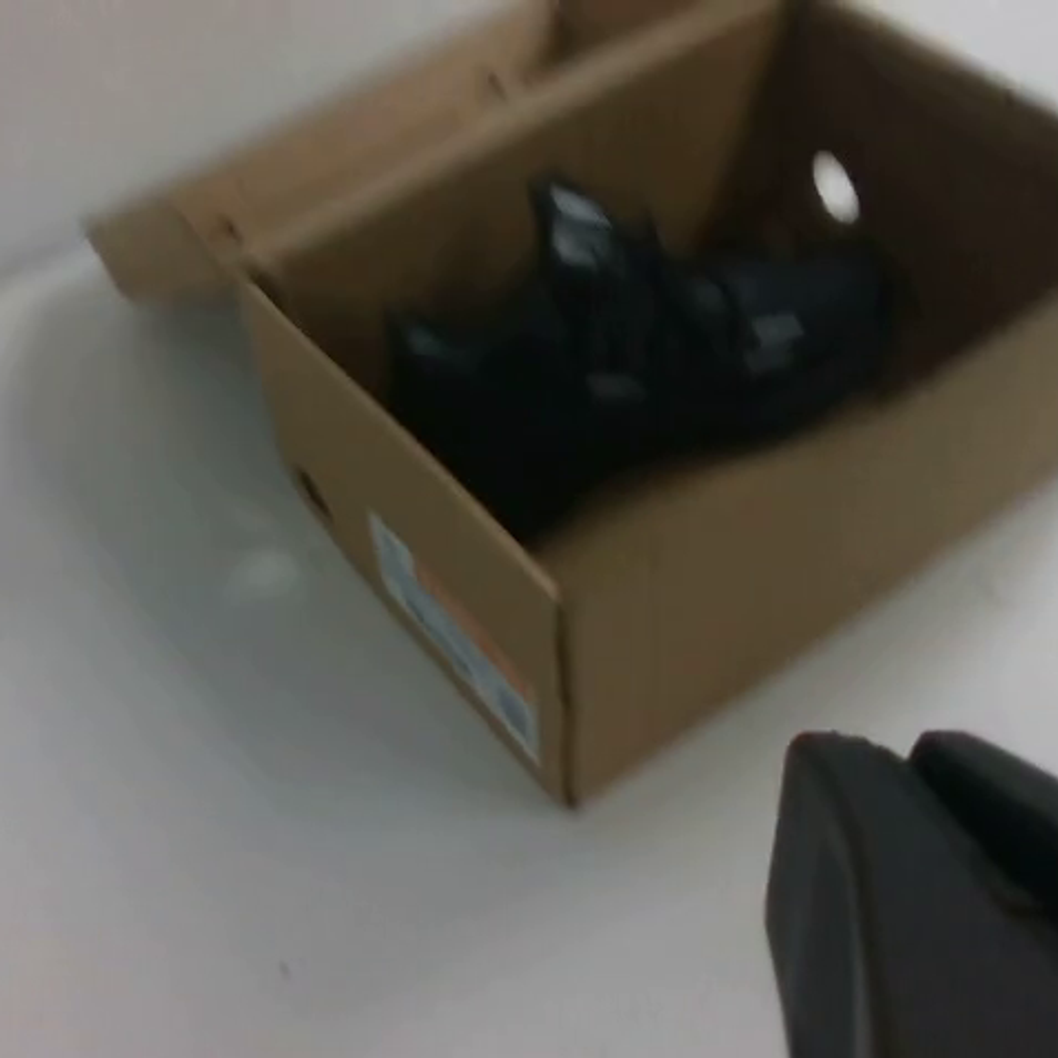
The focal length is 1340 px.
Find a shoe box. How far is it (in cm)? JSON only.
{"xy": [759, 120], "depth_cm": 66.3}
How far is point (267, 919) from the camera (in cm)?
50.8
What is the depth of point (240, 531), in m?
0.630
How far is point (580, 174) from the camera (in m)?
0.618
